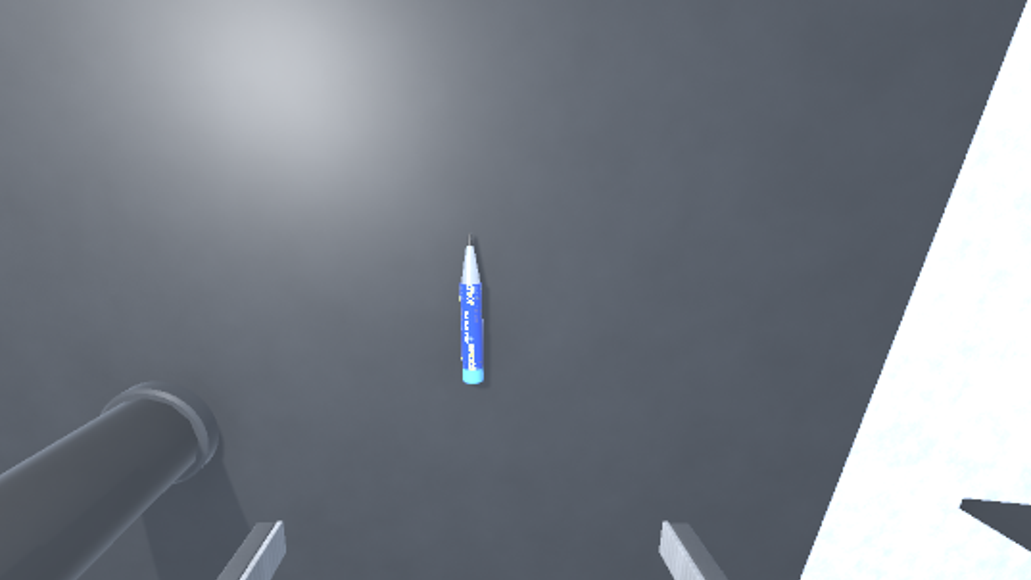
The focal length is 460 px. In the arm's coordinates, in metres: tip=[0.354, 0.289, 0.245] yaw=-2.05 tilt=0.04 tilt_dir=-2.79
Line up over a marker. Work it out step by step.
Marker: pixel (471, 319)
Spot straight below the gripper: (464, 321)
Error right in the picture ≈ 0.005 m
Error up in the picture ≈ 0.003 m
Picture right, in the arm's axes = (cos(yaw), sin(yaw)) = (cos(-2.05), sin(-2.05)) = (-0.461, -0.887)
Picture up, in the arm's axes = (-sin(yaw), cos(yaw)) = (0.887, -0.461)
Move = error right × picture right + error up × picture up = 0.005 × (-0.461, -0.887) + 0.003 × (0.887, -0.461) = (0.000, -0.006) m
Goal = tip + move = (0.354, 0.289) + (0.000, -0.006) = (0.354, 0.283) m
Length of the move = √(0.000² + (-0.006)²) = 0.006 m
Lined up before moving (within 0.02 m)? 0.006 < 0.02, so yes
